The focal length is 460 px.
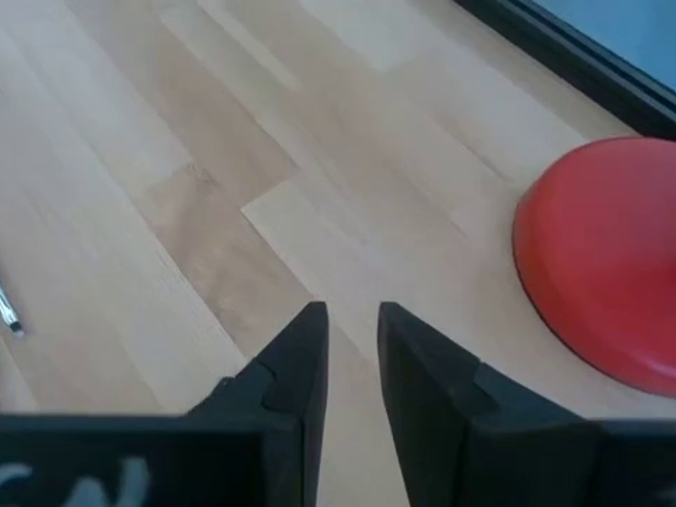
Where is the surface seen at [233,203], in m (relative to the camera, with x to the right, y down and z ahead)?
(-0.063, -0.030, 0.271)

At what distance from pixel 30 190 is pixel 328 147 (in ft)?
0.608

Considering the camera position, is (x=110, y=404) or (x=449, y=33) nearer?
(x=110, y=404)

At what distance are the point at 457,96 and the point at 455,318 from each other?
162 mm

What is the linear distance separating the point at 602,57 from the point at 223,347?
12.37 inches

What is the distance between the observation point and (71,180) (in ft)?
0.890

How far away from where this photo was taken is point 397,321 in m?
0.095

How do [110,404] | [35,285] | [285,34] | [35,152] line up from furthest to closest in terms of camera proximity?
[285,34] → [35,152] → [35,285] → [110,404]

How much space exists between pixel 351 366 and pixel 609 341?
4.90 inches

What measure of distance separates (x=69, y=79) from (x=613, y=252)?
0.356 meters

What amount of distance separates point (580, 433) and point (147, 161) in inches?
11.35

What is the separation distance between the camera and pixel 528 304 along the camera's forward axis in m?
0.253

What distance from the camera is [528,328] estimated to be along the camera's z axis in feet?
0.811

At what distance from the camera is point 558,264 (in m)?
0.238

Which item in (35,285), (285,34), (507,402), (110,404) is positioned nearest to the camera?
(507,402)

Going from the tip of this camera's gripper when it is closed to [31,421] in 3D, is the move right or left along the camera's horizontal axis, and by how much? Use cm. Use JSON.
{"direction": "left", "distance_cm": 2.9}

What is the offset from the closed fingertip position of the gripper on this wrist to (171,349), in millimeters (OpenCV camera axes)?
(-91, 31, 121)

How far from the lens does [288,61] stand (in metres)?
0.326

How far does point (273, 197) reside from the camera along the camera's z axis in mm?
275

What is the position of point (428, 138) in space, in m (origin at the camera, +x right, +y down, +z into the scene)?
(0.059, -0.075, 0.301)

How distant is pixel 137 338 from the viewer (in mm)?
232

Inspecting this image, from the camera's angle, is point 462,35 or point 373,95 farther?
point 462,35

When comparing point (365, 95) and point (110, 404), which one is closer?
point (110, 404)

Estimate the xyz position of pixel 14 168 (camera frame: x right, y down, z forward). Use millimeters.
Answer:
(-202, -53, 273)

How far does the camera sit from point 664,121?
300 mm

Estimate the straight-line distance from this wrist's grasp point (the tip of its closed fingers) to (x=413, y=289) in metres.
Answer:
0.149

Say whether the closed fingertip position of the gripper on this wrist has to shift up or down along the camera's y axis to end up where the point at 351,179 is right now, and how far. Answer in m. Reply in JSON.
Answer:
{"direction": "up", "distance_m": 0.064}
